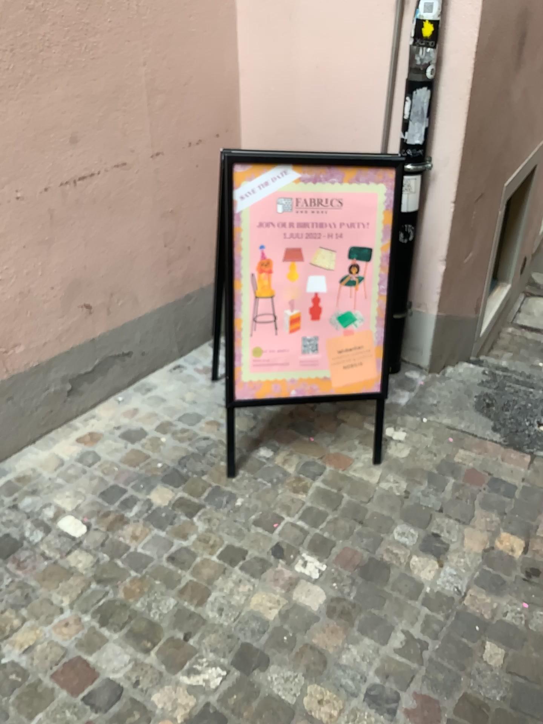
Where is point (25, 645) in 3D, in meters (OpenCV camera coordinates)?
(-0.65, 0.77, 1.62)

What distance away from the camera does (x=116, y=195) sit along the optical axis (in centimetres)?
238

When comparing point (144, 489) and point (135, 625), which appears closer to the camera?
point (135, 625)

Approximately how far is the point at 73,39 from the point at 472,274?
2.20m

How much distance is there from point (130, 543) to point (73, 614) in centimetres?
29

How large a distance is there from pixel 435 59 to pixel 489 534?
1.75 m

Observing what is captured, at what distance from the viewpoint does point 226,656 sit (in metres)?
1.62

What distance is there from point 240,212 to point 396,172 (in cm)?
73

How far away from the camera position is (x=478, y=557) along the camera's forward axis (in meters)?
2.00

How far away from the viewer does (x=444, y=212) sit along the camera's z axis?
2.66 m

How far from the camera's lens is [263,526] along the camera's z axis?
6.74 ft

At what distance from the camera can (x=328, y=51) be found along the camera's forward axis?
255cm

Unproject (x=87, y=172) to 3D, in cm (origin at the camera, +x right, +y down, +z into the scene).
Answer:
(-67, -66, 223)

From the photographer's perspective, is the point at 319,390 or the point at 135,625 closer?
the point at 135,625

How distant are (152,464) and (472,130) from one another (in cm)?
187

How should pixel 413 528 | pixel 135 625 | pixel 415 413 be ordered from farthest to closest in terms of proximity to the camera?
pixel 415 413, pixel 413 528, pixel 135 625

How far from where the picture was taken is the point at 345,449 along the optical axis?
2.47 meters

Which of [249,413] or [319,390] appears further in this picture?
[249,413]

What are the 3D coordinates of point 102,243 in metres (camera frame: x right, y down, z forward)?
(-0.66, -0.43, 2.38)

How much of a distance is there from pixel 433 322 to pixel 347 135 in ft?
3.37

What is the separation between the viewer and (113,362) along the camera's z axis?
265 centimetres

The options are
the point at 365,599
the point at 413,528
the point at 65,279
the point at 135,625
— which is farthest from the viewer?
the point at 65,279

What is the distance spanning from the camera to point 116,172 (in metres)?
2.34
